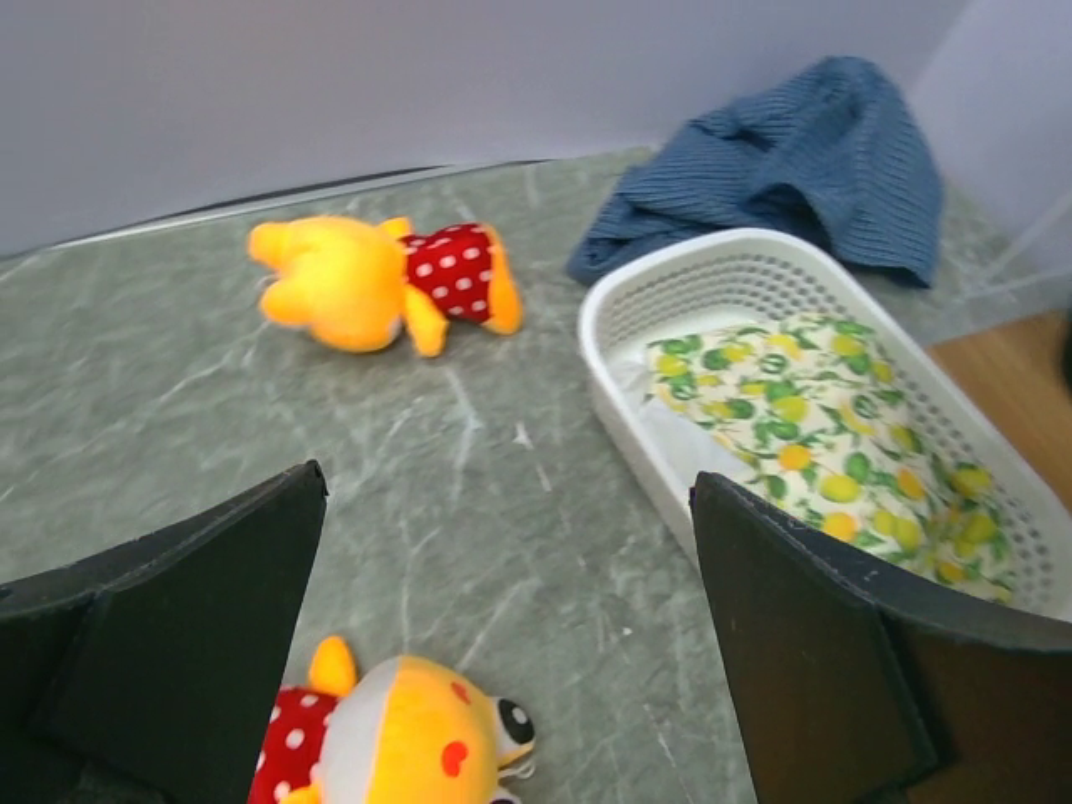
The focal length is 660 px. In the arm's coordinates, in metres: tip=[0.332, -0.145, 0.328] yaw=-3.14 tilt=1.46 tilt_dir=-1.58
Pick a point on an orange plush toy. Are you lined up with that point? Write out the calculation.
Orange plush toy: at (355, 280)
Where the gripper would land if lowered straight down: (460, 687)
Gap right in the image ≈ -0.096 m
Gap up in the image ≈ 0.262 m
Image right, in the arm's axes = (cos(yaw), sin(yaw)) = (cos(-3.14), sin(-3.14)) = (-1.000, -0.002)
Image up, in the arm's axes = (-sin(yaw), cos(yaw)) = (0.002, -1.000)
Move = gap right × image right + gap up × image up = -0.096 × (-1.000, -0.002) + 0.262 × (0.002, -1.000) = (0.097, -0.262) m
Target = tip + move = (0.332, -0.145) + (0.097, -0.262) = (0.429, -0.407) m
Distance to move = √(0.097² + (-0.262)²) = 0.279 m
Lined up (within 0.02 m)? 0.279 ≥ 0.02, so no
